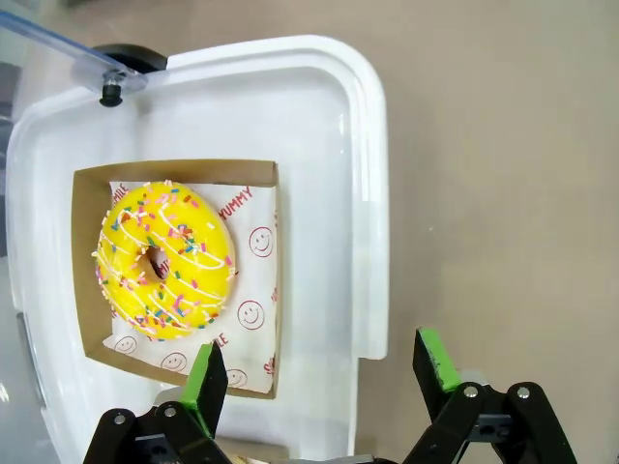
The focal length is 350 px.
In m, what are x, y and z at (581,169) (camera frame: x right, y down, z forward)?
(0.180, -0.044, 0.177)

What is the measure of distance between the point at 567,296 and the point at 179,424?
0.232 metres

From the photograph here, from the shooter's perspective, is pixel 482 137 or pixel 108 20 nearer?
pixel 482 137

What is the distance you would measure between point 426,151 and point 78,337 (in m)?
0.297

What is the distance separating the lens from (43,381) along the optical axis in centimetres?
23.8

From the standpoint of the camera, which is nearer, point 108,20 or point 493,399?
point 493,399

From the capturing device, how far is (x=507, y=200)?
0.188 m

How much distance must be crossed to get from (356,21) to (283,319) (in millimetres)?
193

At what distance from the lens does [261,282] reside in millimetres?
207

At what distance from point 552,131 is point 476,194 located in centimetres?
7.2

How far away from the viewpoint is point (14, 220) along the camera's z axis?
227mm

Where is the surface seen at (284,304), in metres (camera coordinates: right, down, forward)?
(-0.014, 0.040, 0.206)

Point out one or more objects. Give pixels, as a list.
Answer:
- yellow sprinkled donut [166, 262]

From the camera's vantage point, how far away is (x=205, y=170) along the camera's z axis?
0.614 ft

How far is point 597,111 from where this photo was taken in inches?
6.74

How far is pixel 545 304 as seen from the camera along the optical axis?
188 millimetres

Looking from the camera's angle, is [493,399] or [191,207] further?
[191,207]

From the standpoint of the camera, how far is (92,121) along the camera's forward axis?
0.221m
